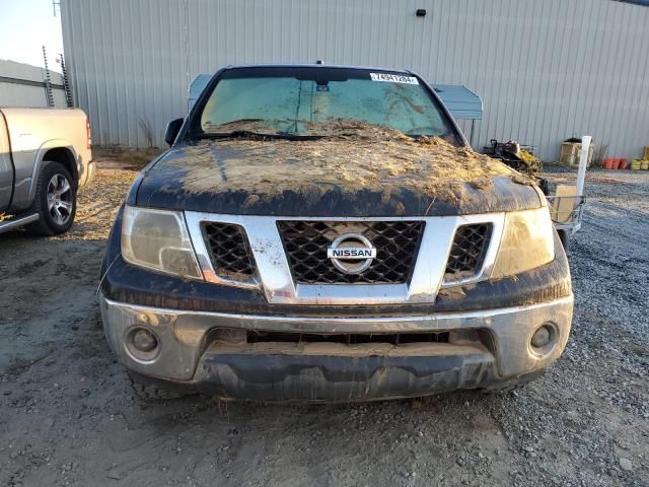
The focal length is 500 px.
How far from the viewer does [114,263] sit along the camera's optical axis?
78.7 inches

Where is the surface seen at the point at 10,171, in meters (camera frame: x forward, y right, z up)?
(4.59, -2.88, 0.66)

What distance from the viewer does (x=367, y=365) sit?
186 centimetres

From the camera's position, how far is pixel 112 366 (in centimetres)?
285

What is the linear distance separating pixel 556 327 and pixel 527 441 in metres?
0.60

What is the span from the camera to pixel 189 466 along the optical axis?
6.82 feet

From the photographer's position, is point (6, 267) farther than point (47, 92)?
No

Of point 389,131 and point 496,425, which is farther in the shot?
point 389,131

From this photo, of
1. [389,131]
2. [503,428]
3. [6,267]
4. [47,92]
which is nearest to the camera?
[503,428]

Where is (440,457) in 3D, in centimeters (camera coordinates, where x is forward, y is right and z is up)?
(216, 50, -92)

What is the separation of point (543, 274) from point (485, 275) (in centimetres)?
28

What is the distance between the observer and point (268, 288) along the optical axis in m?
1.84

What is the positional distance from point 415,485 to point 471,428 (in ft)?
1.62

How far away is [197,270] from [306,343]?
1.65ft

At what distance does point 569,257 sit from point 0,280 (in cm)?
541

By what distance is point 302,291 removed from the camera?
73.0 inches

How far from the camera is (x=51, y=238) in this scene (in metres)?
5.45

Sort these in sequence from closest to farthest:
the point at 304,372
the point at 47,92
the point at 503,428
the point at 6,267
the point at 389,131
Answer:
1. the point at 304,372
2. the point at 503,428
3. the point at 389,131
4. the point at 6,267
5. the point at 47,92

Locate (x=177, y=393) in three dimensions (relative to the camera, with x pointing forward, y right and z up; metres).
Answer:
(2.04, -0.60, -0.61)

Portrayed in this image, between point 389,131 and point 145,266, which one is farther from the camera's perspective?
point 389,131

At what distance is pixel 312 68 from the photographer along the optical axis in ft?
12.1

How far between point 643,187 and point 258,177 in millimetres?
12617

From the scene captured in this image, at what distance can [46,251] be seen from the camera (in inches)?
198
